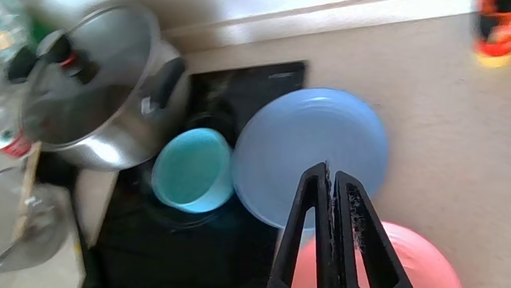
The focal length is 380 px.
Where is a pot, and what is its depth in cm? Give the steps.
Position in the image: (106, 99)
Opposite edges: (91, 168), (125, 6)
Apparent span = √((125 − 91)² + (168 − 6)²) = 166 px
Actual span ≈ 25.8 cm
Depth = focal length × actual span / apparent span = 380 × 25.8 / 166 = 59.1 cm
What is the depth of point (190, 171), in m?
0.543
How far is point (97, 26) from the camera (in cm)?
60.7
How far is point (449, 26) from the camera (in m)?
0.494
